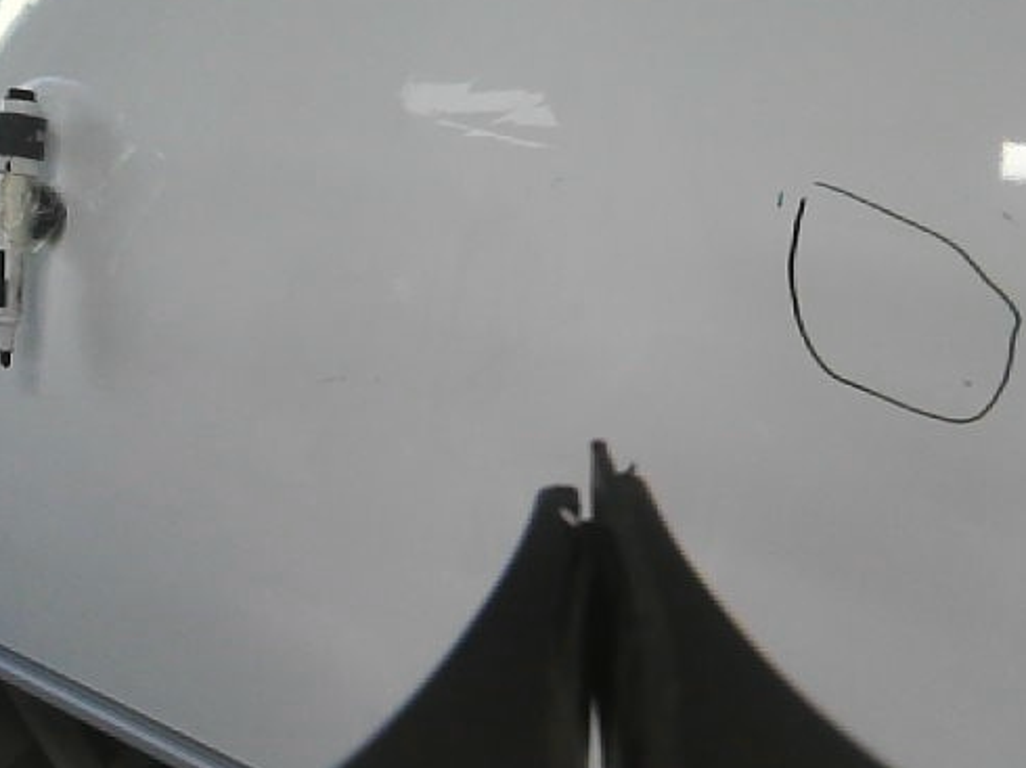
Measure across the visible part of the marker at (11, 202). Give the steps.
True size ≈ 14.3 cm
Endpoints: (0, 364), (20, 89)
Apparent size = √((20 - 0)² + (364 - 89)²) = 276 px
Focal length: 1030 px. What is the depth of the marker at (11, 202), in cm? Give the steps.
Distance from the camera = focal length × true size / apparent size = 1030 × 14.3 / 276 = 53.4 cm
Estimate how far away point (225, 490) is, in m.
0.495
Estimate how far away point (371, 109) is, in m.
0.450
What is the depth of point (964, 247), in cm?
35.0
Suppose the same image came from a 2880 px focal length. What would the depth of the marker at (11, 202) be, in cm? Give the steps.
Distance from the camera = focal length × true size / apparent size = 2880 × 14.3 / 276 = 149.2 cm
